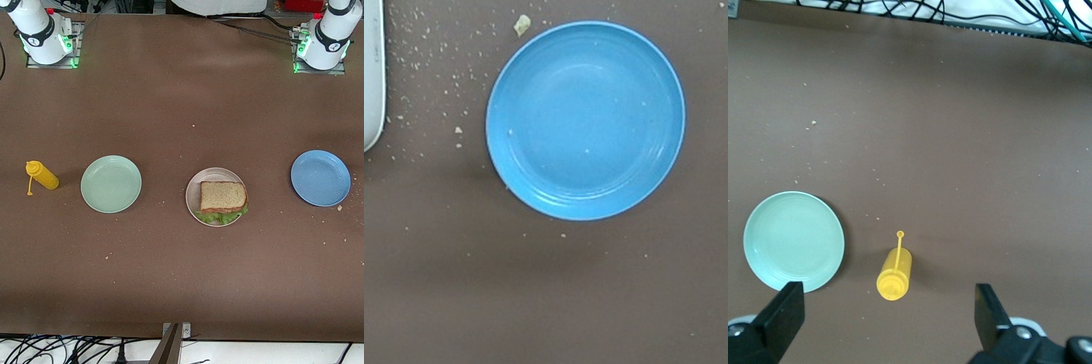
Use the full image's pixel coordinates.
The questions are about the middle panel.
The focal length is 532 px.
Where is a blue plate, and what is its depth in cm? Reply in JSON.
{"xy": [586, 118], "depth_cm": 54.5}
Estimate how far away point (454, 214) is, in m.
0.591
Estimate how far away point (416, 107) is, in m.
0.551
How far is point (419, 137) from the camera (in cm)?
56.2
